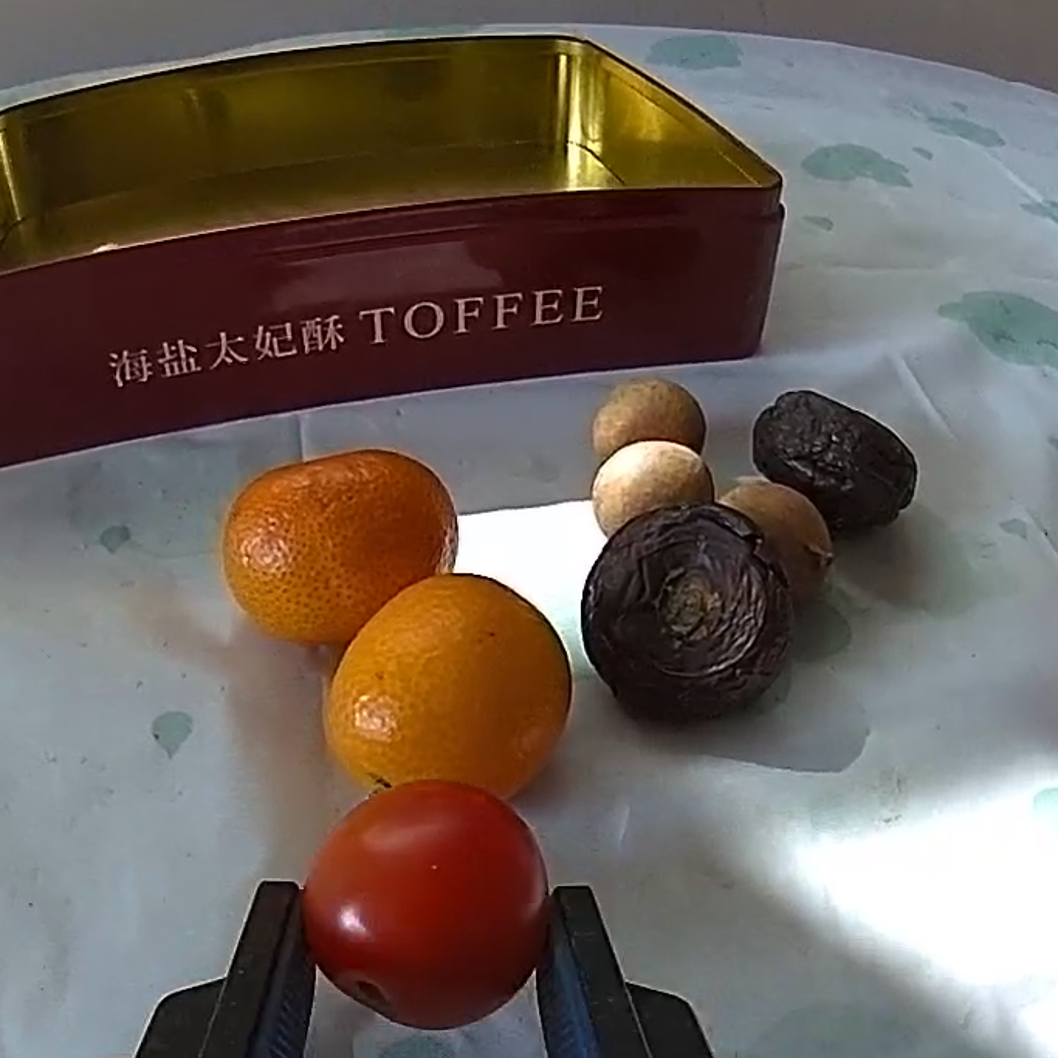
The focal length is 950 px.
Claim one: the red tomato at 428,883 sits left of the small dark purple fruit at 687,611. Claim two: the red tomato at 428,883 sits right of the small dark purple fruit at 687,611. Which claim is false, the second claim or the first claim?
A) the first claim B) the second claim
Answer: B)
Suppose a light puff of air blows the red tomato at 428,883 slightly toward the camera's left. Do the red tomato at 428,883 and the small dark purple fruit at 687,611 end up further apart or closer together?
A) closer together B) further apart
Answer: B)
